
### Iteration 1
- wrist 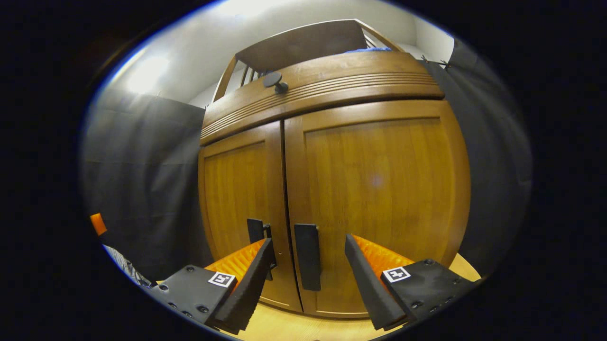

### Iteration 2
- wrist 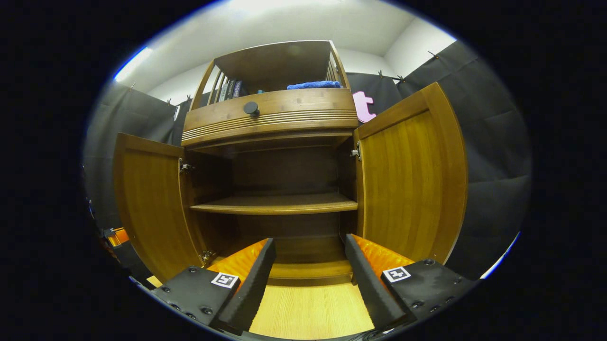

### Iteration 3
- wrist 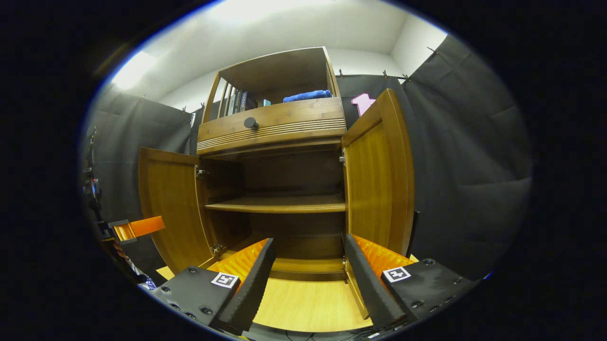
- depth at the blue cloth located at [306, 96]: 48.8 cm
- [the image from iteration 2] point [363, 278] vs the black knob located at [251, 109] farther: the black knob located at [251, 109]
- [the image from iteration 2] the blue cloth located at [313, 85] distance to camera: 42.9 cm
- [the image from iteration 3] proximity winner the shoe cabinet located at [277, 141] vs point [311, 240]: the shoe cabinet located at [277, 141]
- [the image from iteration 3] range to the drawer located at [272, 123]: 47.8 cm
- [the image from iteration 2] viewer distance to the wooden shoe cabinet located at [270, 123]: 40.1 cm
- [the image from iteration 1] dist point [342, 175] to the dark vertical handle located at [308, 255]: 14.8 cm
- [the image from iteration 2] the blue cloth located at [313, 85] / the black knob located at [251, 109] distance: 22.9 cm
